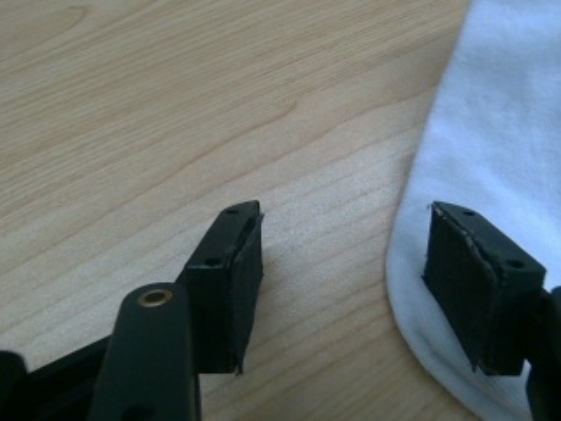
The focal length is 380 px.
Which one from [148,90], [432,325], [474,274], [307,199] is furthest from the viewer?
[148,90]

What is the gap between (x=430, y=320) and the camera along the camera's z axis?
0.095m

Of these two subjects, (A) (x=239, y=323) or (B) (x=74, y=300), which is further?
(B) (x=74, y=300)

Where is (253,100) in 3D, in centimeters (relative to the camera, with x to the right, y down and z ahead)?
(-1.0, -4.0, 14.1)

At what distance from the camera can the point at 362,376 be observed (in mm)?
96

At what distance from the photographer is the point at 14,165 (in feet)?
0.434

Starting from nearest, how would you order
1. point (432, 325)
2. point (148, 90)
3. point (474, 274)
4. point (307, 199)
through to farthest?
point (474, 274), point (432, 325), point (307, 199), point (148, 90)

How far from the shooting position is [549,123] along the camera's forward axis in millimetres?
115

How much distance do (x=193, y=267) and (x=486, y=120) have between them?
10.2 cm

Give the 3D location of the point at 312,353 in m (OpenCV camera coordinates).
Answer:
(0.009, 0.038, 0.100)

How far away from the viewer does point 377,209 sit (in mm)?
118

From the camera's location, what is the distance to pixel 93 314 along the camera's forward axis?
10.8 centimetres

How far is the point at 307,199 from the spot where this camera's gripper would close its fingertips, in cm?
1.7

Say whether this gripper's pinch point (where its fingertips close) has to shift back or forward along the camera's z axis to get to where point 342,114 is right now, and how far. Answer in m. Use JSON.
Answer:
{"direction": "forward", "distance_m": 0.023}

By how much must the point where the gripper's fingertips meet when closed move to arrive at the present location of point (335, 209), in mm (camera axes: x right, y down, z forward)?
(-1, -8, 6)

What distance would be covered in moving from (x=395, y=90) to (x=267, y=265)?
82 millimetres

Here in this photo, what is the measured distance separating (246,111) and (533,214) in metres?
0.097

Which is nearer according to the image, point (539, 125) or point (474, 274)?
point (474, 274)

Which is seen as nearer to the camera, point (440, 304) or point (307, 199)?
point (440, 304)

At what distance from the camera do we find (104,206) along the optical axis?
0.123 m

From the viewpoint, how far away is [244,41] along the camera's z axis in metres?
0.155

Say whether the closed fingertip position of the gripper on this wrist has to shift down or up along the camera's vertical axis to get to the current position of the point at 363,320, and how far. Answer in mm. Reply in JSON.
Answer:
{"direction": "down", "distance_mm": 22}

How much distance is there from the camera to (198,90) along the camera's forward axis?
0.473ft

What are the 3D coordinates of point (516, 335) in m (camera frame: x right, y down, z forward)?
(0.044, 0.023, 0.067)

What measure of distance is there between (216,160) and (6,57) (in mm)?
100

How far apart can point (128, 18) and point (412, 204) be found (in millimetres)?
142

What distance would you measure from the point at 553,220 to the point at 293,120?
3.39 inches
